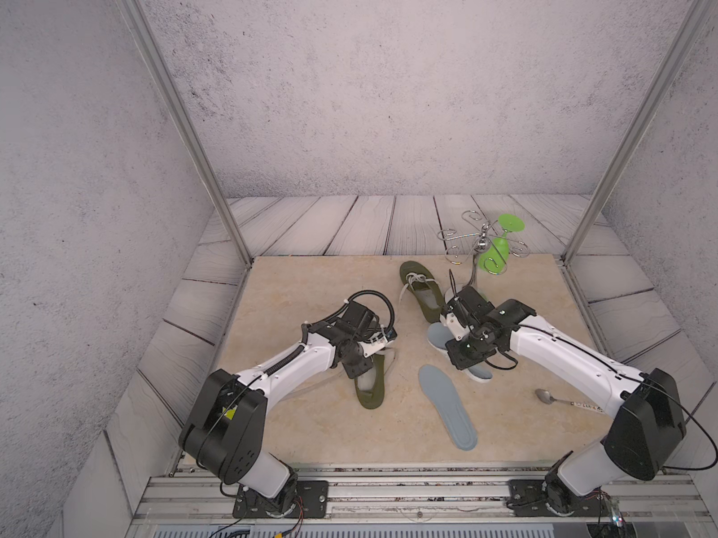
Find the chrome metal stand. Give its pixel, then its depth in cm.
(477, 237), 88.2 cm
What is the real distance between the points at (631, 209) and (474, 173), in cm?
44.4
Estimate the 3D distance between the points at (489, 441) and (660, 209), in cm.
71.8
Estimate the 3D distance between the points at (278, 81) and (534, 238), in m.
0.95
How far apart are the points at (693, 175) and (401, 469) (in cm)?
94.8
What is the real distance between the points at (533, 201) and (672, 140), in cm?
37.0
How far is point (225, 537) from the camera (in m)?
0.73
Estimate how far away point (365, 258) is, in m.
1.25
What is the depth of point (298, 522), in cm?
71.2
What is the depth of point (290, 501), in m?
0.68
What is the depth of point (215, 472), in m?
0.44
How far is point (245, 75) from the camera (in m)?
0.82
